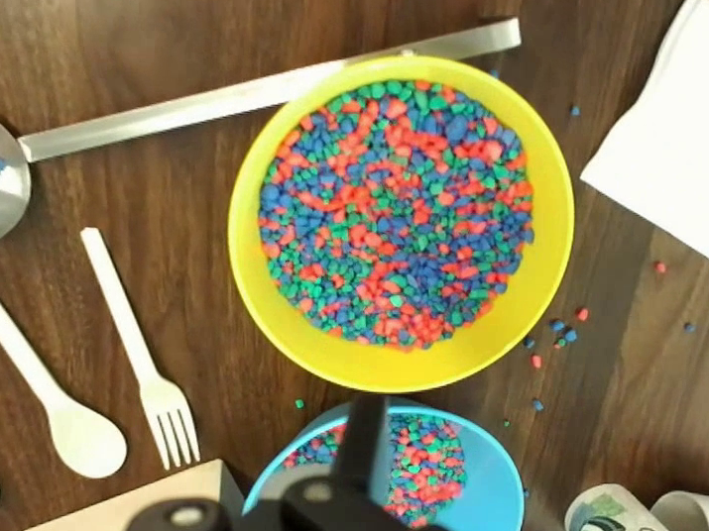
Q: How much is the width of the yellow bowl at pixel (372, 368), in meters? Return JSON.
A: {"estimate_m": 0.176}
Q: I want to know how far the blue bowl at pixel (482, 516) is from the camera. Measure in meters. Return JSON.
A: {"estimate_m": 0.498}
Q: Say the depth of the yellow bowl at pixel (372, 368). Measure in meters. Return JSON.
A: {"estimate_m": 0.404}
